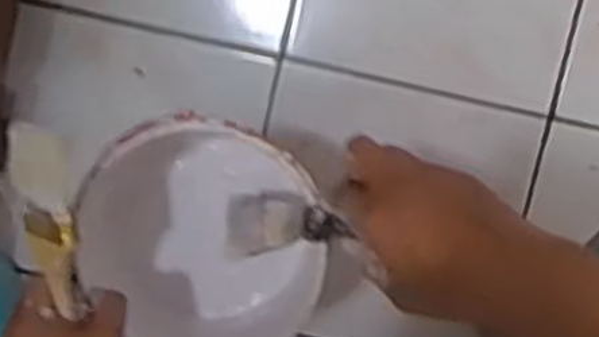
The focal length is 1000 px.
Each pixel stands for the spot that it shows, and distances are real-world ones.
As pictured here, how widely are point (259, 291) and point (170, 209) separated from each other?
113mm

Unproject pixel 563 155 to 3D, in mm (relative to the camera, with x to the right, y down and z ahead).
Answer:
(299, -15, 1133)

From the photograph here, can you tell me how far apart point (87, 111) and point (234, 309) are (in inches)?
13.59

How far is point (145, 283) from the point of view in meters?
0.91

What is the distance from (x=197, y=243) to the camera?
915mm

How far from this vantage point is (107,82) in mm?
1142

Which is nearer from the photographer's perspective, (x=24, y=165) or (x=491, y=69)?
(x=24, y=165)

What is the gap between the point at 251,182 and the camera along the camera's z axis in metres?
0.94

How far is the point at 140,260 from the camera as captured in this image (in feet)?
2.95

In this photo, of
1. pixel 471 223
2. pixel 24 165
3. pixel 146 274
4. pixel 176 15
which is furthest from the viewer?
pixel 176 15

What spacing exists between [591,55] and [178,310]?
541 millimetres

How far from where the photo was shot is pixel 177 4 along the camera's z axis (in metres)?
1.12

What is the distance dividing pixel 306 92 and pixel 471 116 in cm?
19.0

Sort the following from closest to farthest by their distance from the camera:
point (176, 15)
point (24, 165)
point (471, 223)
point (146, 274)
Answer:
point (471, 223), point (24, 165), point (146, 274), point (176, 15)

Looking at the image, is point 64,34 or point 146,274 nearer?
point 146,274

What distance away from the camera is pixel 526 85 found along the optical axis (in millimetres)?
1124

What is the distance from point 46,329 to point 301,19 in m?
0.56

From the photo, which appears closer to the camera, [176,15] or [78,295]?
[78,295]

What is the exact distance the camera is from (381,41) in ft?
3.76

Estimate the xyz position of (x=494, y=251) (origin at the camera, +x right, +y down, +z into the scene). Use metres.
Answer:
(0.105, 0.045, 0.541)

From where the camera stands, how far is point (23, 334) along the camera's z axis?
0.67 metres

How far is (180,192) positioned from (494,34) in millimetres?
431

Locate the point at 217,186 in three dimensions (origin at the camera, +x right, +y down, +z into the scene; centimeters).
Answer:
(-7.5, 1.7, 92.5)
